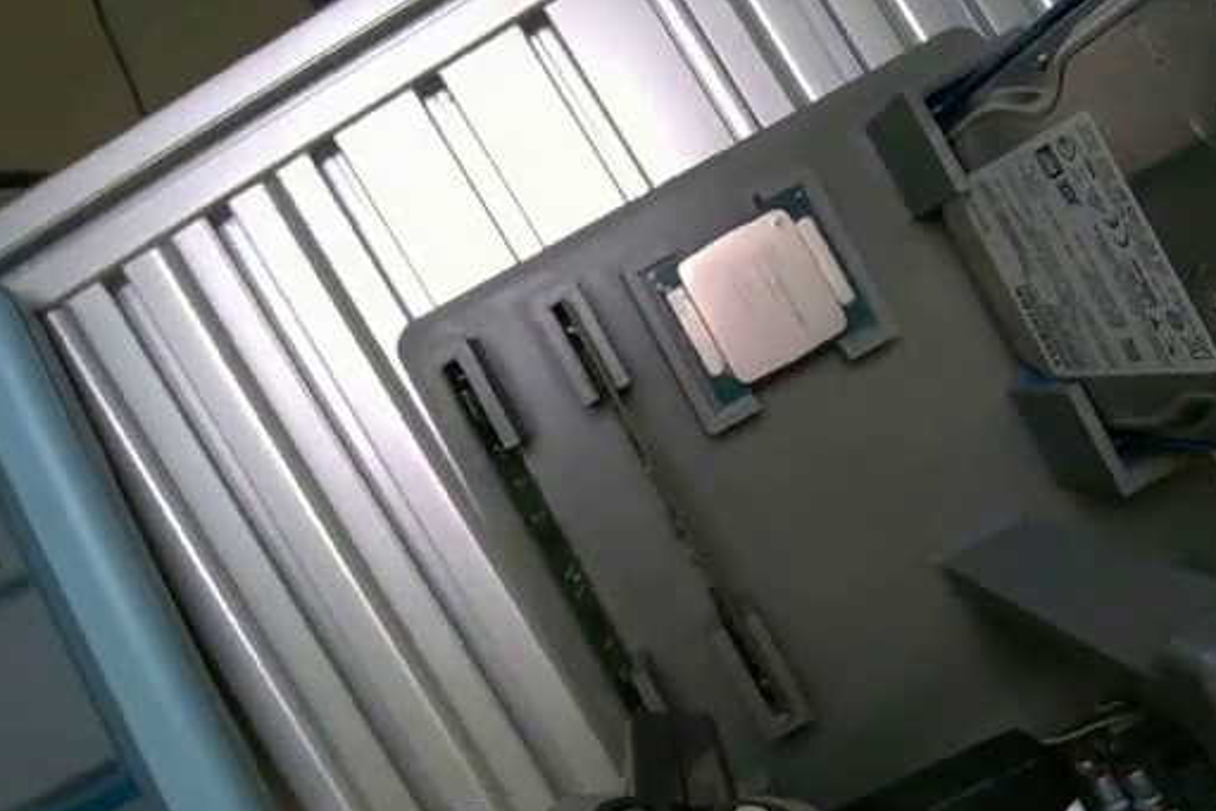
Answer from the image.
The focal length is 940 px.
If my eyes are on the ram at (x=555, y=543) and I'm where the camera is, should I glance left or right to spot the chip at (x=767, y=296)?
Right.

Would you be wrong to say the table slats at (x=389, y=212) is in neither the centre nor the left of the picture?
Yes.

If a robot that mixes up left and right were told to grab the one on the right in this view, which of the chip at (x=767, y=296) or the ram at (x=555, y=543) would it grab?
The ram.

